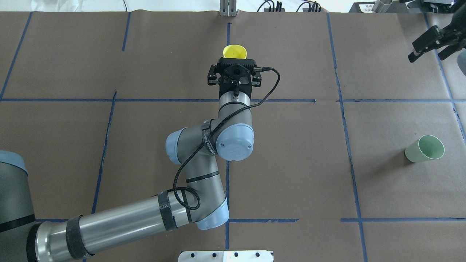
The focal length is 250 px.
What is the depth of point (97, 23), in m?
1.02
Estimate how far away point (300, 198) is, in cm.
78.4
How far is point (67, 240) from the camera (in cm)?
46.0
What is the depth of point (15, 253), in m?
0.43
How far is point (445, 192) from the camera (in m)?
0.79
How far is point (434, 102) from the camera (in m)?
0.90
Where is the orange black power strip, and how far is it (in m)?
(267, 6), 1.149 m
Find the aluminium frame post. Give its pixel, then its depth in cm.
(227, 8), 99.1 cm
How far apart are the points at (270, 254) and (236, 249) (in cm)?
9.7
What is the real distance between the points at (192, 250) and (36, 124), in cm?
66.9
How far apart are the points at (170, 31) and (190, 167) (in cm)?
68.3
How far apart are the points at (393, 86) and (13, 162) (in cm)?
111.2
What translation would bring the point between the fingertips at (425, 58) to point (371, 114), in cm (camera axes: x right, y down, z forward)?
-1.3, 13.0, 23.0
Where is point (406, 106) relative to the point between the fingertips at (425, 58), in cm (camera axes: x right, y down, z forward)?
11.6, 10.0, 24.3
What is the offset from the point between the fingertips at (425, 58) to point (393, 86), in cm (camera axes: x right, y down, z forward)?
9.0, 2.4, 27.3
